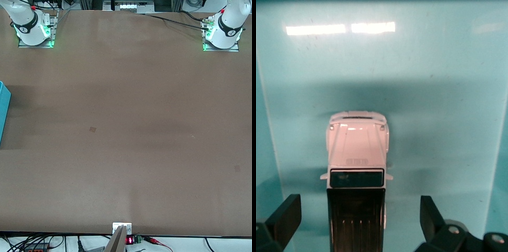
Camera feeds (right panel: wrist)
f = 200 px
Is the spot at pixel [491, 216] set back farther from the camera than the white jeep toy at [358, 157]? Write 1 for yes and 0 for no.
1
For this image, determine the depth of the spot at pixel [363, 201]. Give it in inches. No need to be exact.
6 inches
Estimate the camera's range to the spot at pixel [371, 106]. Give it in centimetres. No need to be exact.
18 centimetres
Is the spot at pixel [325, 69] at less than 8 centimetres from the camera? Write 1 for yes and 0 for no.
0
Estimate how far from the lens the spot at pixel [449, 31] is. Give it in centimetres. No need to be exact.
17 centimetres
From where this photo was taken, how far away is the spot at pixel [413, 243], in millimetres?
232 millimetres
